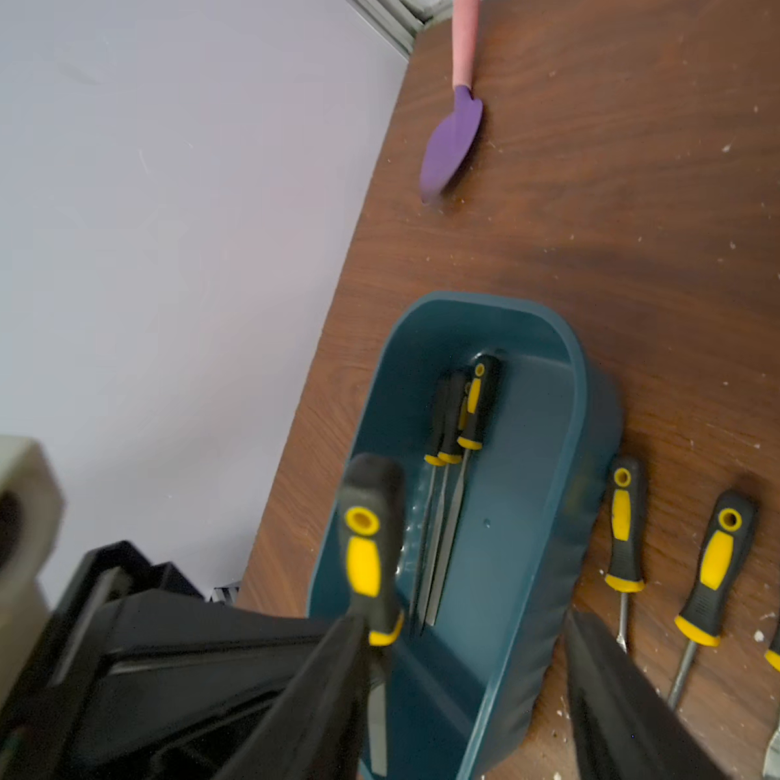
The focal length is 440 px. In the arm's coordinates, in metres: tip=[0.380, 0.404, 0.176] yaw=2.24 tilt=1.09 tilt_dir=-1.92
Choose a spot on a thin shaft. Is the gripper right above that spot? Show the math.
Thin shaft: pixel (690, 648)
Going straight down, the gripper lands at: (692, 620)
Gap right in the image: about -0.005 m
Gap up in the image: about -0.011 m
Image right, in the arm's axes = (cos(yaw), sin(yaw)) = (cos(2.24), sin(2.24)) = (-0.620, 0.784)
Image up, in the arm's axes = (-sin(yaw), cos(yaw)) = (-0.784, -0.620)
Move = gap right * image right + gap up * image up = -0.005 * (-0.620, 0.784) + (-0.011) * (-0.784, -0.620) = (0.012, 0.003) m
New position = tip + move = (0.380, 0.404) + (0.012, 0.003) = (0.392, 0.407) m
Distance to move = sqrt(0.012^2 + 0.003^2) = 0.012 m
Lined up (within 0.02 m)? 0.012 < 0.02, so yes
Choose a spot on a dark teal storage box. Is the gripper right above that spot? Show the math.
Dark teal storage box: pixel (465, 684)
Going straight down, the gripper lands at: (692, 620)
Gap right in the image: about -0.141 m
Gap up in the image: about -0.041 m
Image right, in the arm's axes = (cos(yaw), sin(yaw)) = (cos(2.24), sin(2.24)) = (-0.620, 0.784)
Image up, in the arm's axes = (-sin(yaw), cos(yaw)) = (-0.784, -0.620)
Move = gap right * image right + gap up * image up = -0.141 * (-0.620, 0.784) + (-0.041) * (-0.784, -0.620) = (0.120, -0.085) m
New position = tip + move = (0.380, 0.404) + (0.120, -0.085) = (0.500, 0.319) m
Distance to move = sqrt(0.120^2 + (-0.085)^2) = 0.147 m
Lined up (within 0.02 m)? 0.147 >= 0.02, so no
